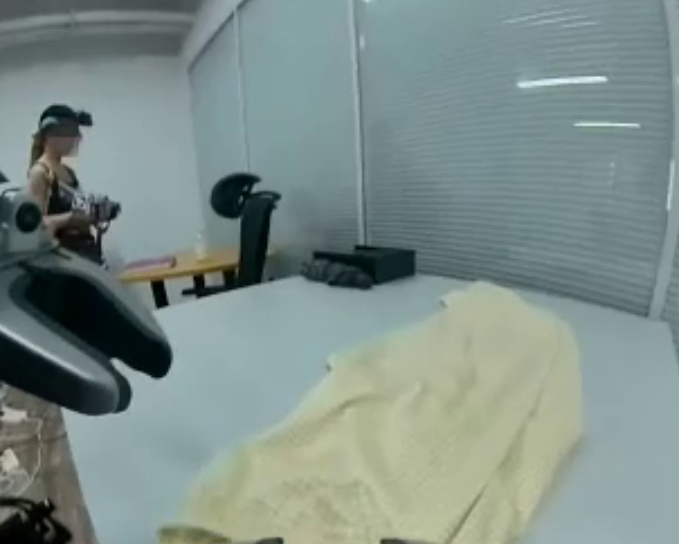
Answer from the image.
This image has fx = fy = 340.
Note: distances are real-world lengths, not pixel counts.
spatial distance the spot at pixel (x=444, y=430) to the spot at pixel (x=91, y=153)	3.33 m.
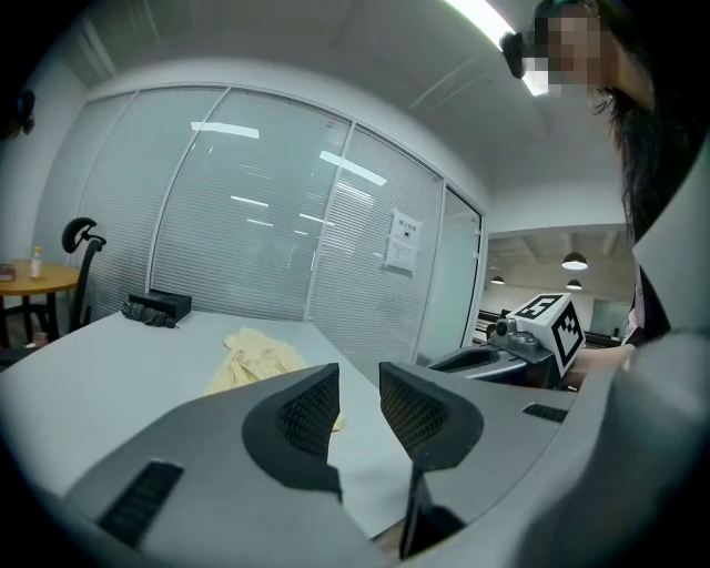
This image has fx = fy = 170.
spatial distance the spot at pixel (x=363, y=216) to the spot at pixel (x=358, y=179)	0.30 m.
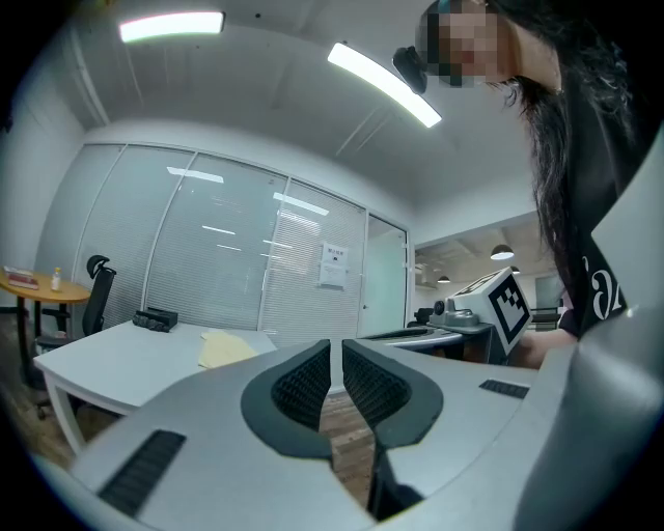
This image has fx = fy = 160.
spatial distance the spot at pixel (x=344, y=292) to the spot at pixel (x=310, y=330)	0.56 m.
